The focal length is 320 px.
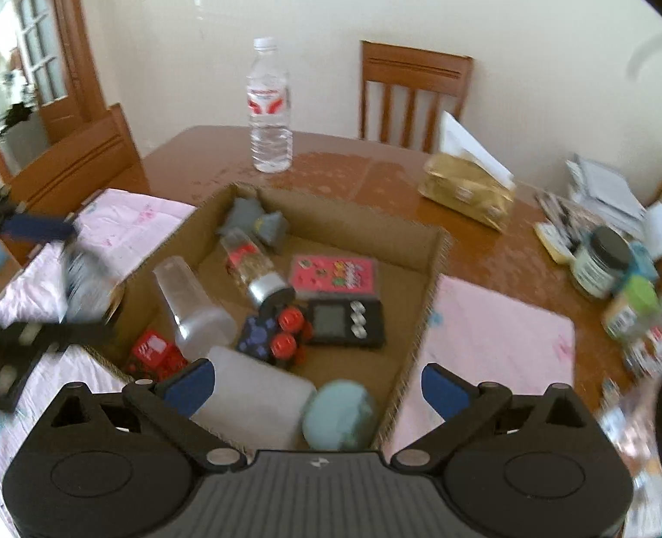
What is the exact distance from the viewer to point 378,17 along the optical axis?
86.8cm

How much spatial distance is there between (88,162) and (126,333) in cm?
49.8

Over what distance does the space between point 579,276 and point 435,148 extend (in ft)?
2.926

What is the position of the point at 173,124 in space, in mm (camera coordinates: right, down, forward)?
(-868, -821, 1515)

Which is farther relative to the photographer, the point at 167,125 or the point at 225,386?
the point at 167,125

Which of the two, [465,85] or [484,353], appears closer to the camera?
[484,353]

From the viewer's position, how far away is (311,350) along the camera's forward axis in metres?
0.268

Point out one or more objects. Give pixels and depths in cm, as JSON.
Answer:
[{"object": "teal ball", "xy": [341, 414], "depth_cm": 20.6}, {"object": "pale plastic container", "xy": [252, 399], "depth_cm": 19.8}, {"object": "table", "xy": [330, 165], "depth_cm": 51.8}]

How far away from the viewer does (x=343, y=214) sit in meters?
0.329

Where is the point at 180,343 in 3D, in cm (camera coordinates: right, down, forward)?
(-11.9, 5.7, 22.9)

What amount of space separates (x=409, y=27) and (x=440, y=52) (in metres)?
0.147

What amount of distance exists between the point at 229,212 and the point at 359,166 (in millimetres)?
246

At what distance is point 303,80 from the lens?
1.143 m

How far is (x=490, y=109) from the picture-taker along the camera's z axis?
3.142 ft

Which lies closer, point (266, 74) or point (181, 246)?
point (181, 246)

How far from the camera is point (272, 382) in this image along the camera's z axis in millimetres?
207

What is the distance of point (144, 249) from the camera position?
37.8 centimetres

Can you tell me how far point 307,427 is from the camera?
0.203 meters
